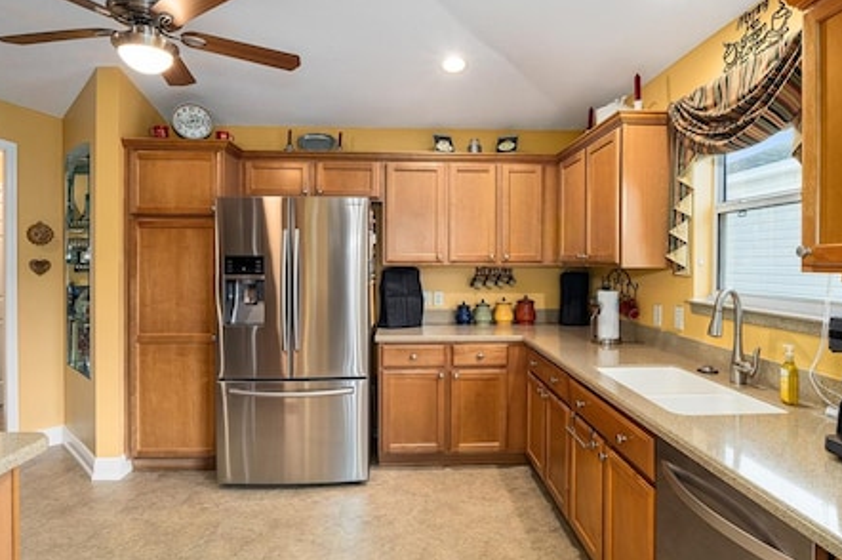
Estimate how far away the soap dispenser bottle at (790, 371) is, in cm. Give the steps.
Edges: (789, 344), (789, 405)
True size ≈ 21.6 cm
Apparent size = 405 − 344 = 61 px
Focal length ≈ 540 px
Distance from the camera = focal length × true size ÷ apparent size = 540 × 21.6 ÷ 61 = 191.2 cm
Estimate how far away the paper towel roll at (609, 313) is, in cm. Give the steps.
Edges: (608, 289), (607, 343)
True size ≈ 32.2 cm
Apparent size = √((608 − 607)² + (343 − 289)²) = 54 px
Distance from the camera = focal length × true size ÷ apparent size = 540 × 32.2 ÷ 54 = 322.0 cm
